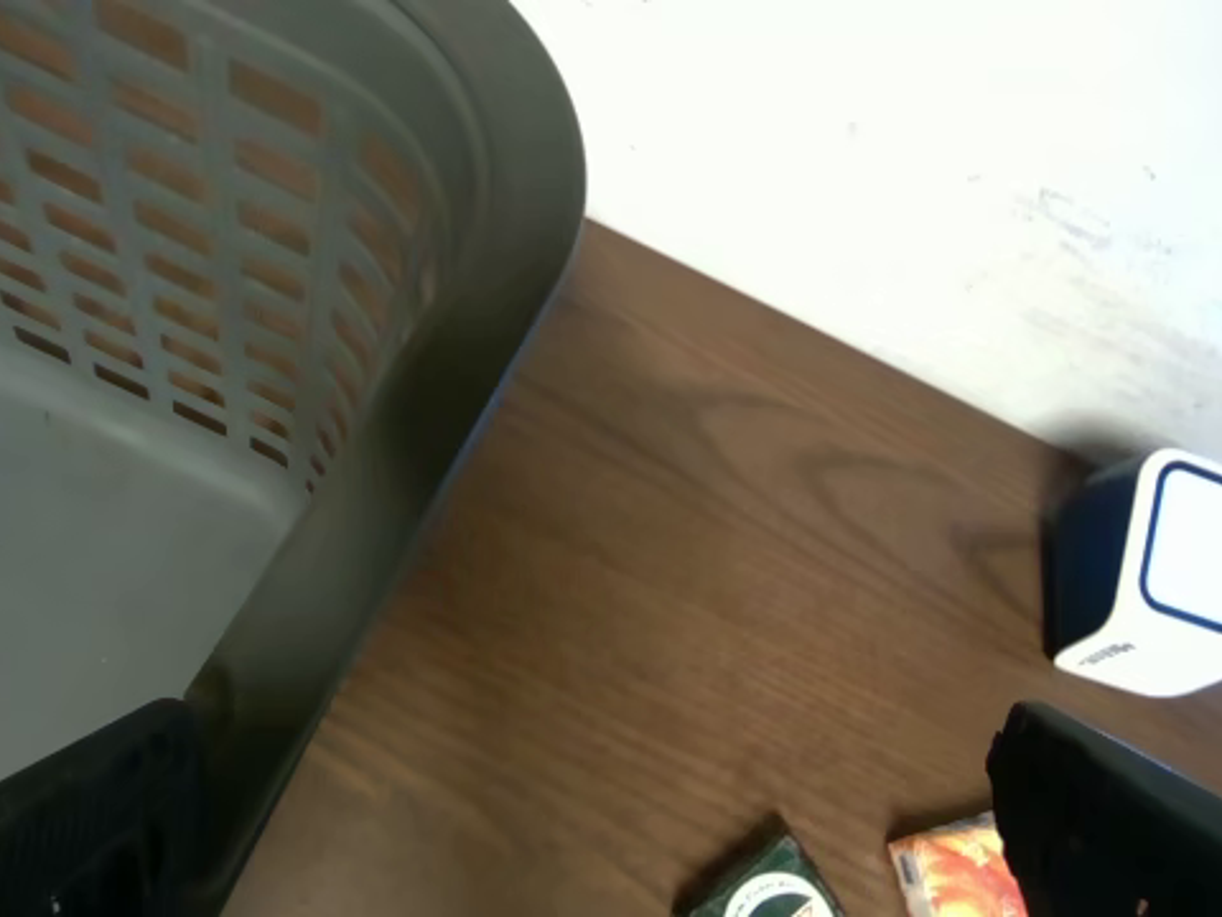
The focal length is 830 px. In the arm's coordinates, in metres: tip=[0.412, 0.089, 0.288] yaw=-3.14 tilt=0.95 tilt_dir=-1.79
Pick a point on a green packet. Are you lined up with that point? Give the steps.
Green packet: at (759, 877)
Spot straight below the gripper: (376, 838)
Gap right in the picture ≈ 0.164 m
Gap up in the picture ≈ -0.013 m
Picture right, in the arm's axes = (cos(yaw), sin(yaw)) = (cos(-3.14), sin(-3.14)) = (-1.000, -0.002)
Picture up, in the arm's axes = (-sin(yaw), cos(yaw)) = (0.002, -1.000)
Move = gap right · picture right + gap up · picture up = 0.164 · (-1.000, -0.002) + (-0.013) · (0.002, -1.000) = (-0.164, 0.013) m
Target = tip + move = (0.412, 0.089) + (-0.164, 0.013) = (0.248, 0.102) m
Length of the move = √((-0.164)² + 0.013²) = 0.165 m
Lined up (within 0.02 m)? 0.165 ≥ 0.02, so no
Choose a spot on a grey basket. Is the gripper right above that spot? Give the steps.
Grey basket: at (169, 230)
Spot straight below the gripper: (376, 838)
Gap right in the picture ≈ -0.097 m
Gap up in the picture ≈ 0.166 m
Picture right, in the arm's axes = (cos(yaw), sin(yaw)) = (cos(-3.14), sin(-3.14)) = (-1.000, -0.002)
Picture up, in the arm's axes = (-sin(yaw), cos(yaw)) = (0.002, -1.000)
Move = gap right · picture right + gap up · picture up = -0.097 · (-1.000, -0.002) + 0.166 · (0.002, -1.000) = (0.097, -0.166) m
Target = tip + move = (0.412, 0.089) + (0.097, -0.166) = (0.509, -0.077) m
Length of the move = √(0.097² + (-0.166)²) = 0.192 m
Lined up (within 0.02 m)? 0.192 ≥ 0.02, so no
